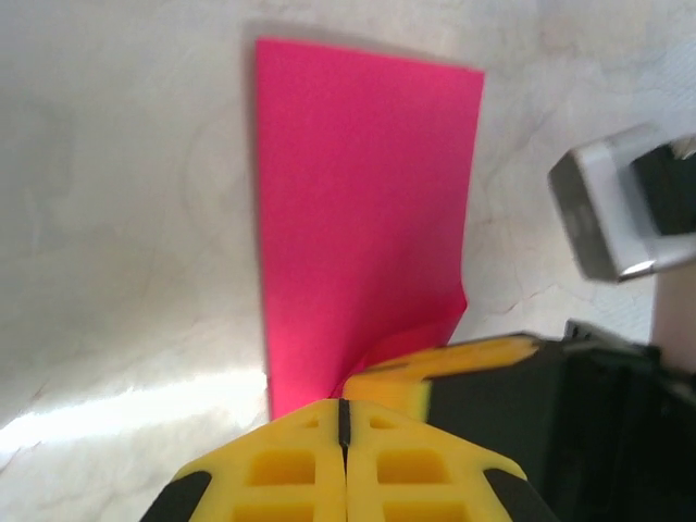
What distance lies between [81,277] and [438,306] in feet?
0.43

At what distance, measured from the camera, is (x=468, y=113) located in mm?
168

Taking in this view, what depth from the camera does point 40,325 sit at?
9.5 cm

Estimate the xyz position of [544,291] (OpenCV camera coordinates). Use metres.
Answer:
(0.114, 0.017, 0.239)

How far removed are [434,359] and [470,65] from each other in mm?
112

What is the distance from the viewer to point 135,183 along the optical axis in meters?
0.10

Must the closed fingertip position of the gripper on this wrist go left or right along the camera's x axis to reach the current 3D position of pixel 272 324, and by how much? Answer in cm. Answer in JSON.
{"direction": "left", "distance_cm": 2.2}

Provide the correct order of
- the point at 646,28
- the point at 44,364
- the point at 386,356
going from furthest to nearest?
the point at 646,28 → the point at 386,356 → the point at 44,364

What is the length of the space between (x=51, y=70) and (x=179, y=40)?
28 mm

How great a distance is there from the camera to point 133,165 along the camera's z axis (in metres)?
0.10

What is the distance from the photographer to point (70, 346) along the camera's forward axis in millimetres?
99

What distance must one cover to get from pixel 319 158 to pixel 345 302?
0.05 metres

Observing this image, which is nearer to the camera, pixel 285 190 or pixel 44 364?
pixel 44 364

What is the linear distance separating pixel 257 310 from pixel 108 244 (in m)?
0.04

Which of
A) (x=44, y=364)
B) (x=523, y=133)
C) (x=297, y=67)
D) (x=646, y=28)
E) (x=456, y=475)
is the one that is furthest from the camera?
(x=646, y=28)

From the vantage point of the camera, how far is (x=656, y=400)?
4.37 inches

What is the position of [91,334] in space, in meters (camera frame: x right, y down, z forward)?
(-0.060, 0.017, 0.101)

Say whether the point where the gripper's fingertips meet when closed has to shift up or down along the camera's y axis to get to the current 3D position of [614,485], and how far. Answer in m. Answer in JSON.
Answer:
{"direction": "down", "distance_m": 0.024}

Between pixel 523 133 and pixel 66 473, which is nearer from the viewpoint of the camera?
pixel 66 473

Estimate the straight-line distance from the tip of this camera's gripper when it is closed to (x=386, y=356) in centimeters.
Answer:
7.2

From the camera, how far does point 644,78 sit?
0.861ft

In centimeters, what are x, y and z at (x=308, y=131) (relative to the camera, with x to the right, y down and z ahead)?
(-1.0, -3.9, 12.6)

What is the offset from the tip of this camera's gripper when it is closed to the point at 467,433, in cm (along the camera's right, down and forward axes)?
(3.3, 1.1, 2.3)

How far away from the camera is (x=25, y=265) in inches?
3.57

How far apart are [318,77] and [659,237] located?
104 mm

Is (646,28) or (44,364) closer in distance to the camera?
(44,364)

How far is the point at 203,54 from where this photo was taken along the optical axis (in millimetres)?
104
